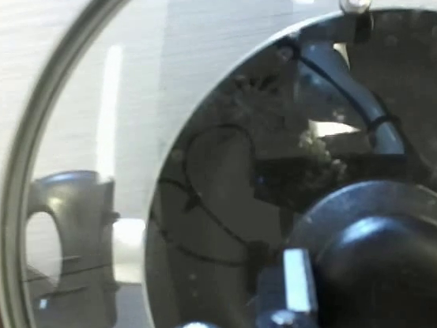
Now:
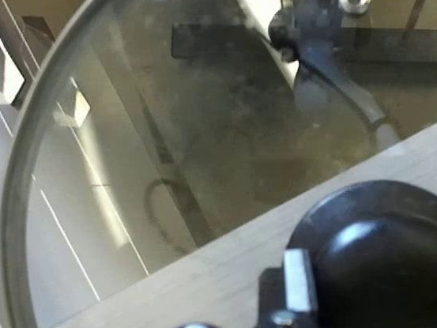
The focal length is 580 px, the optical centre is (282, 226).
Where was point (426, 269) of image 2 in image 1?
moved
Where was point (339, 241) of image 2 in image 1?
moved
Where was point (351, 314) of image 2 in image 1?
moved
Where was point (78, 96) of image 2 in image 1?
out of view
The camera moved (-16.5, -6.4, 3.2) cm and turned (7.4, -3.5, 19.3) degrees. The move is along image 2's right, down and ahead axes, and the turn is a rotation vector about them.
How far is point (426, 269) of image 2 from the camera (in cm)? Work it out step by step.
Match in image 1: it moved, so can't triangulate
Depth by eye ≈ 14.8 cm
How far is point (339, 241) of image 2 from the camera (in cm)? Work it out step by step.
Match in image 1: it moved, so can't triangulate
Depth by eye ≈ 15.2 cm
